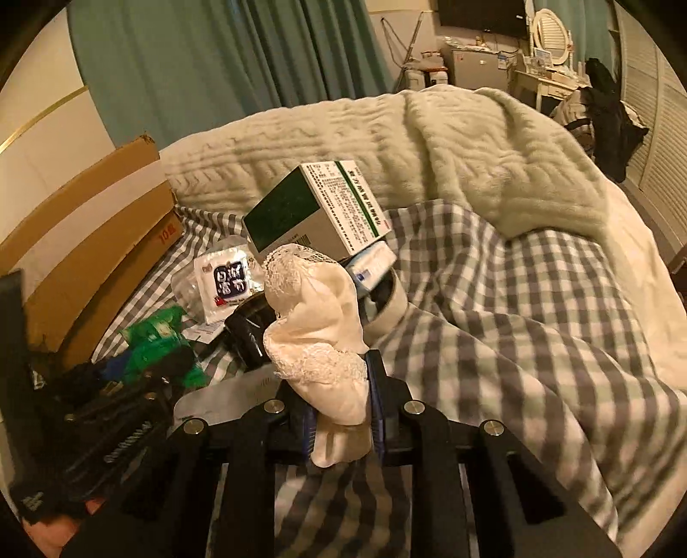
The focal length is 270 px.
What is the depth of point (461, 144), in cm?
21.0
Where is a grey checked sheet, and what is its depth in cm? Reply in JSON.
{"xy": [523, 332], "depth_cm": 12.6}
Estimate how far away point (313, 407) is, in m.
0.084
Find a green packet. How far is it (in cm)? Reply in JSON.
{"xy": [156, 336], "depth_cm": 14.5}
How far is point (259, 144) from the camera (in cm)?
27.1
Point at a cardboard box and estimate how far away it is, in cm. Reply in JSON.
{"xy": [325, 208], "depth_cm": 17.0}
